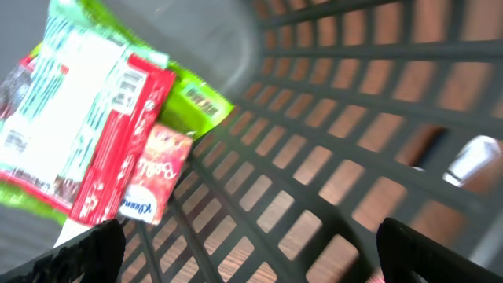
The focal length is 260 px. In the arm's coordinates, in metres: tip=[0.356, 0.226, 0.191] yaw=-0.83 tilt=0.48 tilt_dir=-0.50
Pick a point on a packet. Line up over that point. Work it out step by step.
Packet: pixel (167, 150)
Going straight down, the gripper lands at: (183, 144)
Gap right in the image ≈ -0.013 m
Gap up in the image ≈ -0.003 m
Image right, in the arm's axes = (cos(yaw), sin(yaw)) = (cos(-0.83), sin(-0.83)) = (0.675, -0.738)
Image up, in the arm's axes = (-sin(yaw), cos(yaw)) = (0.738, 0.675)
Move = gap right * image right + gap up * image up = -0.013 * (0.675, -0.738) + (-0.003) * (0.738, 0.675) = (-0.011, 0.008) m
Target = tip + move = (0.356, 0.226) + (-0.011, 0.008) = (0.345, 0.234) m
Distance to move = sqrt((-0.011)^2 + 0.008^2) = 0.014 m
Lined up before the move (within 0.02 m)? 0.014 < 0.02, so yes
